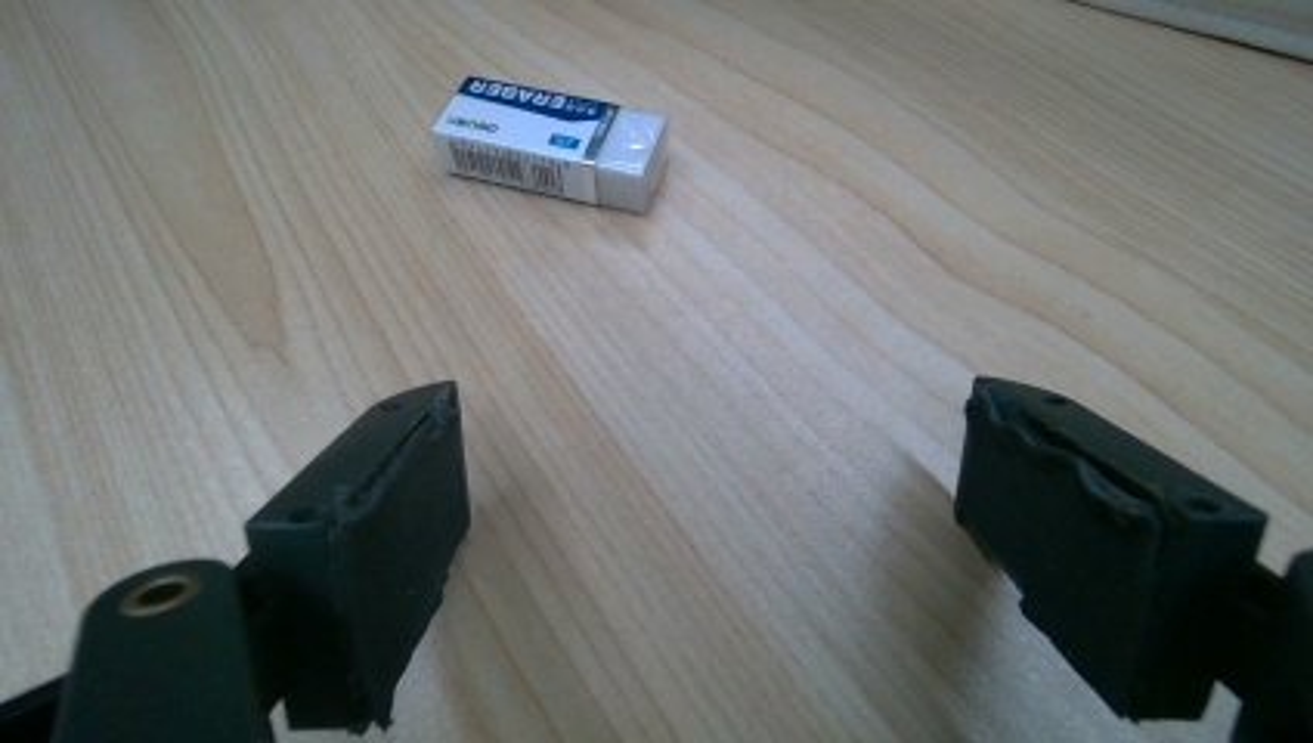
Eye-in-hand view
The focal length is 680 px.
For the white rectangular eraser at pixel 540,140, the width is 2 centimetres.
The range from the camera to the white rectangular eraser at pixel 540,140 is 13 centimetres.
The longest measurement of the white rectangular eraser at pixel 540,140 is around 4 centimetres.
